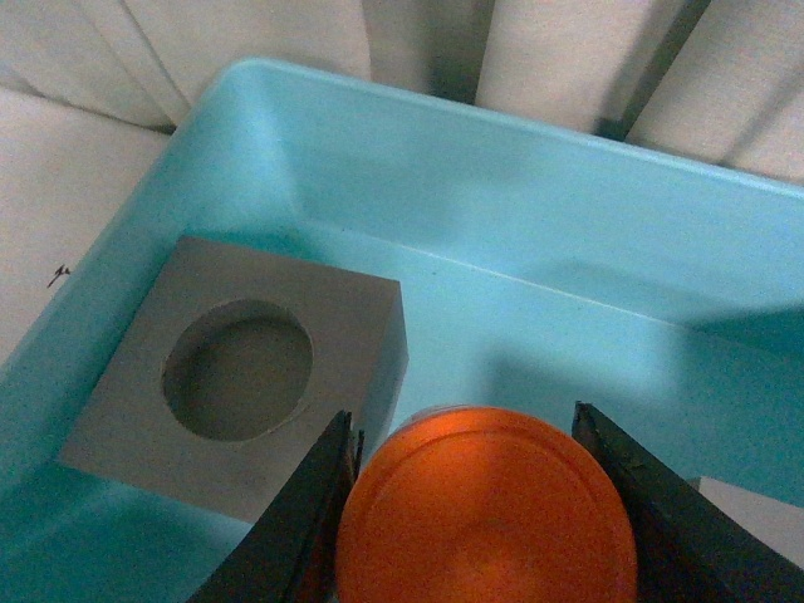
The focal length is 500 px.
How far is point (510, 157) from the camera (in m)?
0.20
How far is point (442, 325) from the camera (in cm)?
25.9
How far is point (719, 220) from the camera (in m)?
0.19
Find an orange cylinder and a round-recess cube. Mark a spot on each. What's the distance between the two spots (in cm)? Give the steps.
Orange cylinder: at (484, 509), depth ≈ 7.2 cm
Round-recess cube: at (240, 374), depth ≈ 17.3 cm
Offset in the image plane ≈ 6.8 cm
Depth offset = 17.3 - 7.2 = 10.1 cm
Distance = √(offset in the image plane² + depth offset²) = √(6.8² + 10.1²) = 12.2 cm
